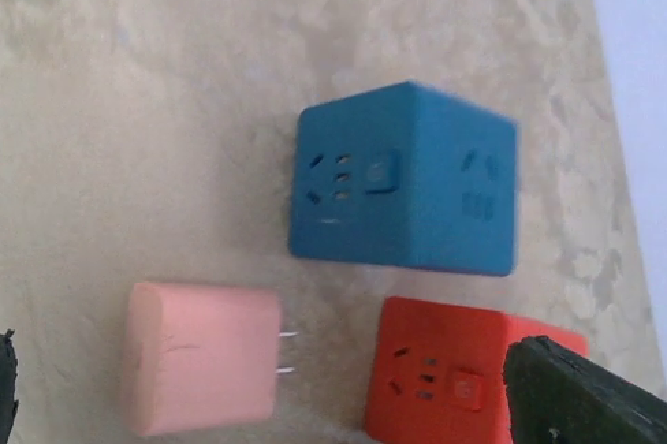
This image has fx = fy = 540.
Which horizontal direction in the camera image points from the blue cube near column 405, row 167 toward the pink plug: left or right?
left
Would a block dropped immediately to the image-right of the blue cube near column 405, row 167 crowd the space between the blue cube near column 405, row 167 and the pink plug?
no
